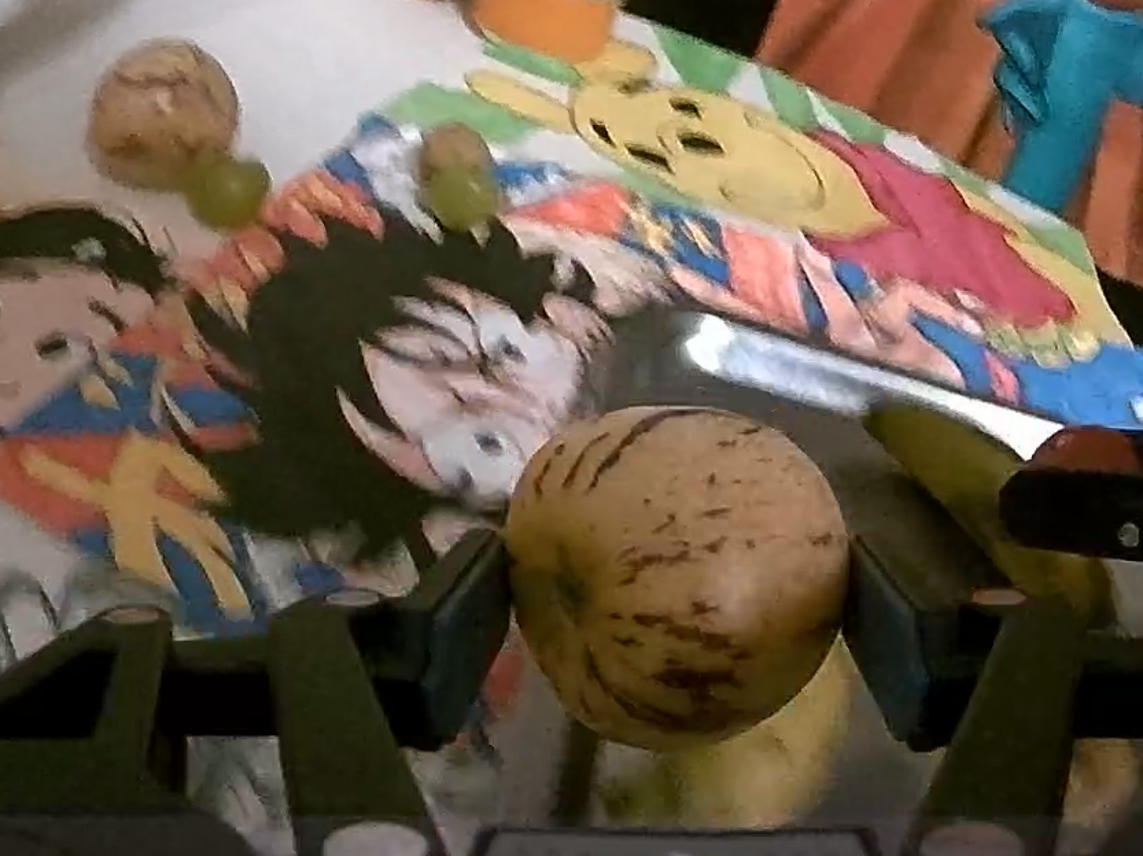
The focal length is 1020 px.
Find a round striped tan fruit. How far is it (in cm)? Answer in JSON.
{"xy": [675, 548], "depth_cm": 12.9}
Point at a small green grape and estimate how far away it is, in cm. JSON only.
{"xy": [225, 189], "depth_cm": 31.8}
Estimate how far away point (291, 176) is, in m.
0.369
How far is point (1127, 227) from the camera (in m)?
0.867
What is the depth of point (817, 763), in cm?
19.9
